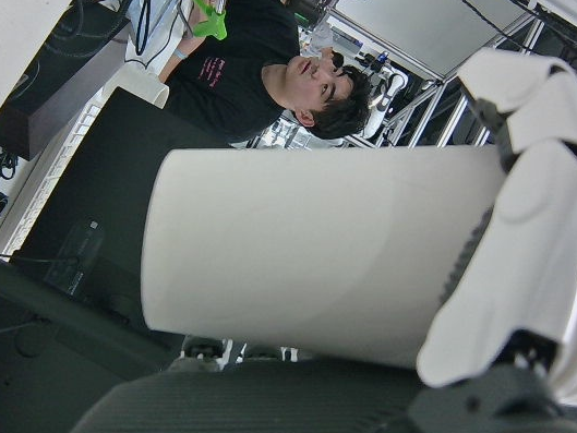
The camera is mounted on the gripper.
(1) How far do you reckon the surface at (404, 200) is from the surface at (151, 392)? Answer in millimetres. Tell me briefly.
Solution: It comes to 67 mm.
(2) Give the pixel coordinates of a person. If it isn't there, say 'not visible'.
Solution: (248, 72)
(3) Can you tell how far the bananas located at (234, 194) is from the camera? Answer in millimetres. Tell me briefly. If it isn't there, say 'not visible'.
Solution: not visible
